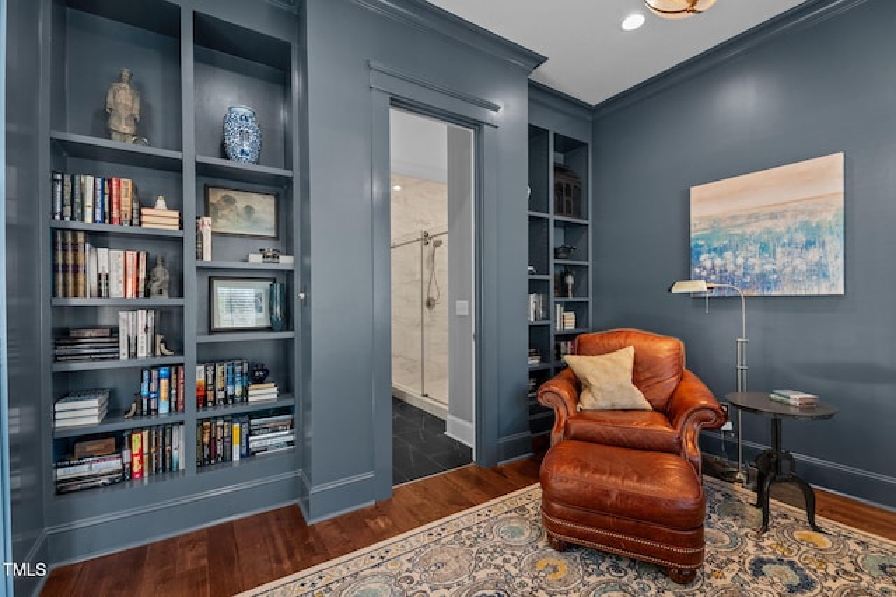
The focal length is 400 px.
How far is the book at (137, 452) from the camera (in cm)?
212.1
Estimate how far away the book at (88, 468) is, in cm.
201.2
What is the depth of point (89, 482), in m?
2.01
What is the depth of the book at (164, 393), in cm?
218.8
